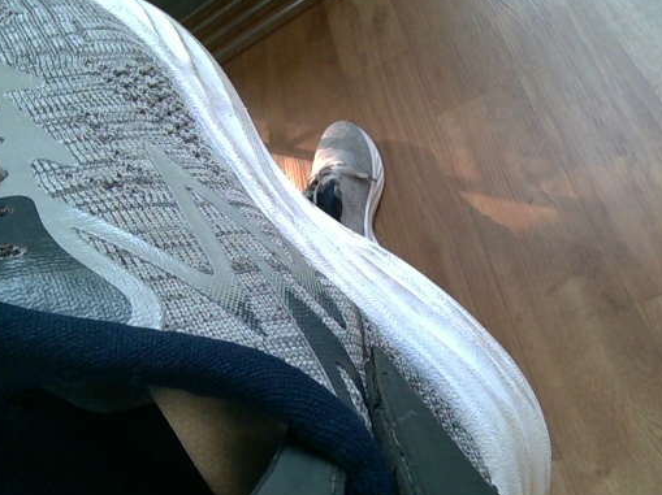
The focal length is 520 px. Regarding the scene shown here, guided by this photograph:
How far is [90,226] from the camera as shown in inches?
3.54

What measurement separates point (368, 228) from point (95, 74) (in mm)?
530

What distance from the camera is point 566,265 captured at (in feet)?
1.783

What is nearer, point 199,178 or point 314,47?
point 199,178

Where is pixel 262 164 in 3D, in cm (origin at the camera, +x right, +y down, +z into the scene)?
(-2.1, -2.5, 15.4)

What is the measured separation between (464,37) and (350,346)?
28.28 inches

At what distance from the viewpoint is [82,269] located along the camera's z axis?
0.266 ft

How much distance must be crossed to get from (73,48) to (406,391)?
127 millimetres

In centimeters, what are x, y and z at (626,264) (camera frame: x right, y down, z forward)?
(29.2, 1.7, 51.8)

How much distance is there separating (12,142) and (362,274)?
0.283ft

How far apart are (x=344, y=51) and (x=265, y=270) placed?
31.29 inches

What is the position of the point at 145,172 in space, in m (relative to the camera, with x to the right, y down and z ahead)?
(-0.039, -0.016, 0.109)

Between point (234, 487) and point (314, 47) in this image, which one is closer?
point (234, 487)

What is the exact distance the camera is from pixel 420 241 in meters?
0.631

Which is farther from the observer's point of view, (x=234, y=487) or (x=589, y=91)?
(x=589, y=91)

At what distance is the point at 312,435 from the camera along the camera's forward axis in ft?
0.224

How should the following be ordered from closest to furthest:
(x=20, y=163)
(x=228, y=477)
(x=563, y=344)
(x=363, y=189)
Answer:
1. (x=228, y=477)
2. (x=20, y=163)
3. (x=563, y=344)
4. (x=363, y=189)

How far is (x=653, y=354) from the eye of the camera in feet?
1.597

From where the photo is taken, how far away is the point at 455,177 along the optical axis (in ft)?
2.097

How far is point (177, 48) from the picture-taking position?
0.164 meters

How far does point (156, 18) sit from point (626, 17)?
0.629 metres

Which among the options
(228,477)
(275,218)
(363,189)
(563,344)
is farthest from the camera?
(363,189)

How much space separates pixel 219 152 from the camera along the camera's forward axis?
136 millimetres
